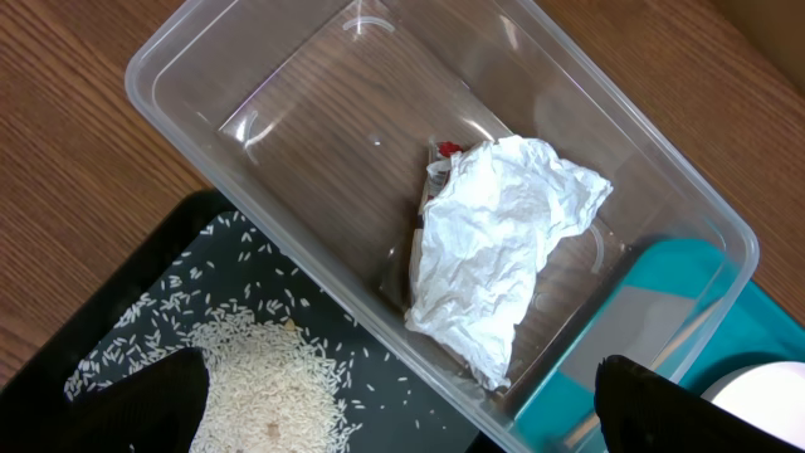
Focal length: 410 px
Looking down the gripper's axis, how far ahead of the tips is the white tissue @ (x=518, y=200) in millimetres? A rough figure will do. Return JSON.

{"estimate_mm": 185}

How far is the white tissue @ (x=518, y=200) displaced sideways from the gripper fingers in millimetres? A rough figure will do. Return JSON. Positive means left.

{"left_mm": -78}

